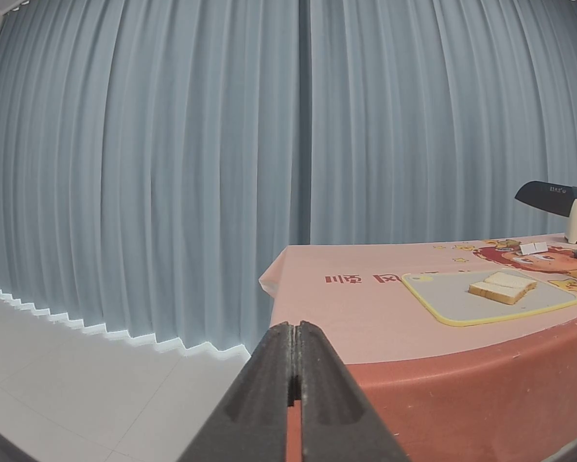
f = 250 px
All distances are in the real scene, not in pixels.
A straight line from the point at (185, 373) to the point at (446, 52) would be 228.6 cm long.
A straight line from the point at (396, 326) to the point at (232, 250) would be 111.8 cm long.
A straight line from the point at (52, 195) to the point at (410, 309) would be 199.8 cm long.
